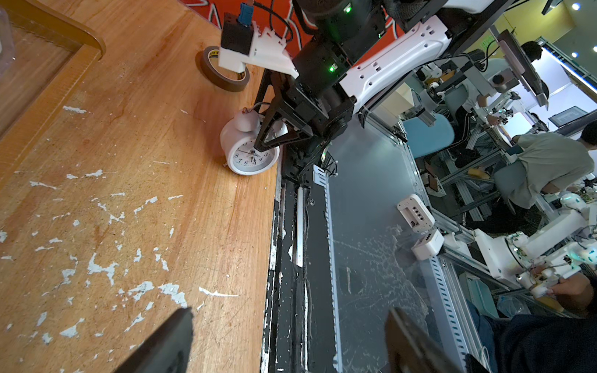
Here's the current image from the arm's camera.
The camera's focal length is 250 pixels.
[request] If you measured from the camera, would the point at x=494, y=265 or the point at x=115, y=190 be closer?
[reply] The point at x=115, y=190
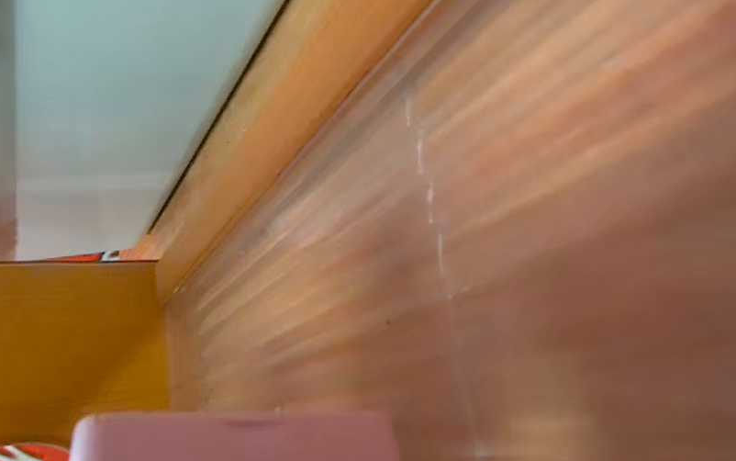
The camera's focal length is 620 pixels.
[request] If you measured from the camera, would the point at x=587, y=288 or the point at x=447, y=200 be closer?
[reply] The point at x=587, y=288
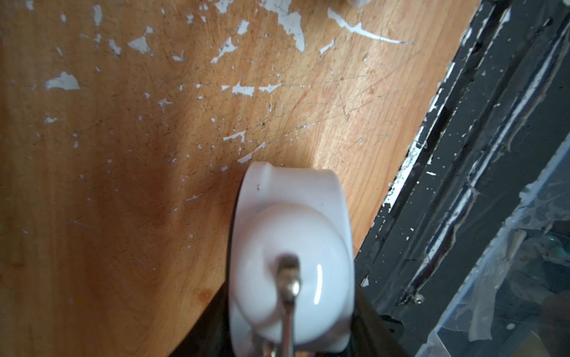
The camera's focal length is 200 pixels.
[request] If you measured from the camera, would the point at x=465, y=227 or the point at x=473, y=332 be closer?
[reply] The point at x=465, y=227
